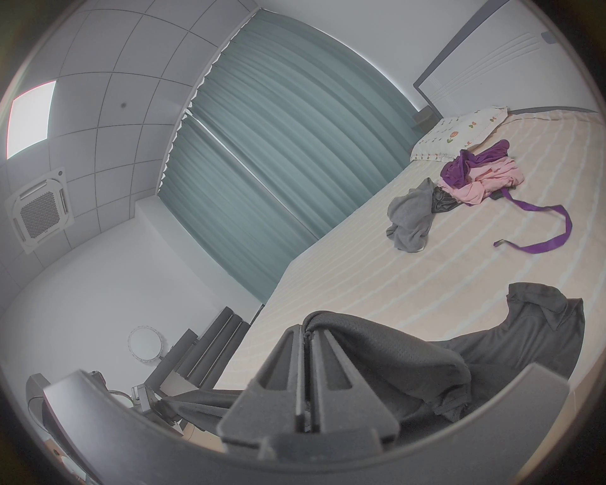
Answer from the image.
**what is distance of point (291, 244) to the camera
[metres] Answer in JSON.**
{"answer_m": 2.07}

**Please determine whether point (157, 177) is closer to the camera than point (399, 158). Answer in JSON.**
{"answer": false}

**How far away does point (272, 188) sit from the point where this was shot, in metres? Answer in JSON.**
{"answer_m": 1.80}

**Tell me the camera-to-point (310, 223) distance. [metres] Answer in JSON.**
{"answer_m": 1.88}

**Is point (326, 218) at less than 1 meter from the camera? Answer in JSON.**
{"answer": false}

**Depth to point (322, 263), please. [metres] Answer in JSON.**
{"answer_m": 1.00}

